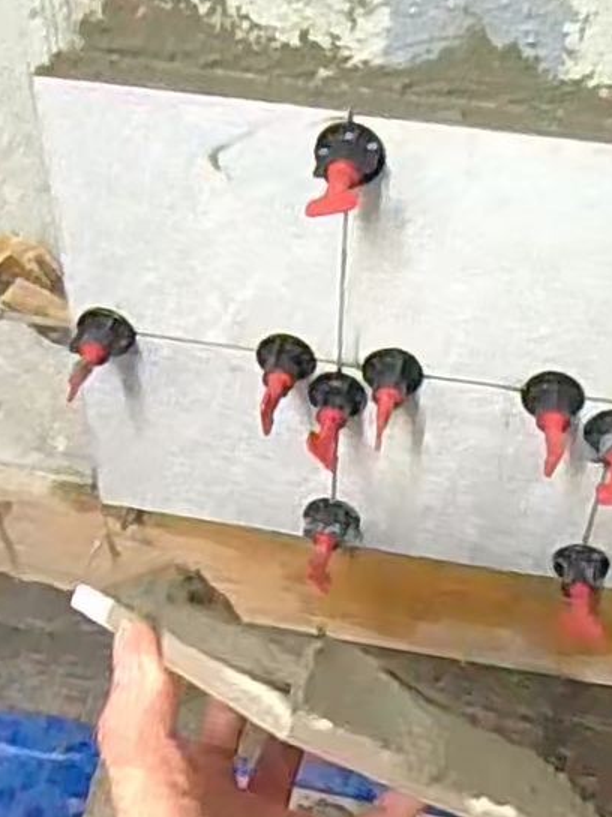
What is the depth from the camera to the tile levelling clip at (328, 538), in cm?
58.2
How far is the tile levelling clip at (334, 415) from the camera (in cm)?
52.1
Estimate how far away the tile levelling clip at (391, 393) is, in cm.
50.6
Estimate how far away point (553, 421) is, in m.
0.48
